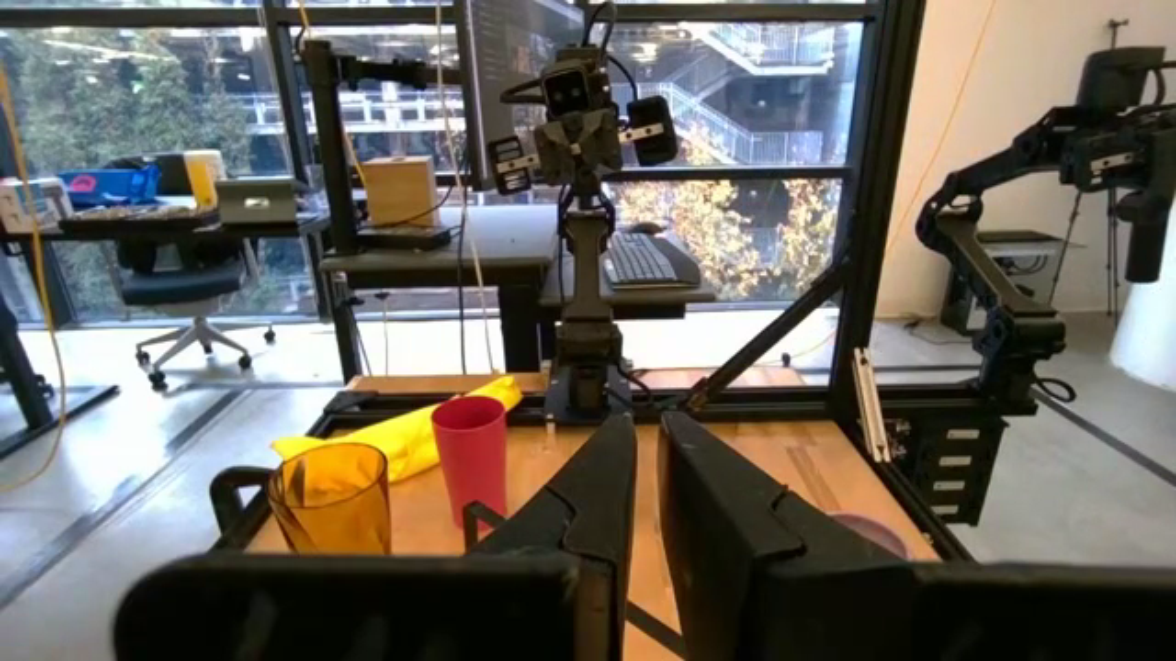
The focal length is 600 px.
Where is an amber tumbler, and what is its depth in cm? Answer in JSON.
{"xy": [327, 483], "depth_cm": 53.0}
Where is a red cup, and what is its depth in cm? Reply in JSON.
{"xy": [471, 415], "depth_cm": 64.7}
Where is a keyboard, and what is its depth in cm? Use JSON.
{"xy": [644, 256], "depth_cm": 142.3}
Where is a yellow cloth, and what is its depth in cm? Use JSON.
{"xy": [401, 434], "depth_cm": 76.2}
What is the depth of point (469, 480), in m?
0.61
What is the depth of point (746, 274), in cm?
358.1
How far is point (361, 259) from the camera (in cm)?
121.0
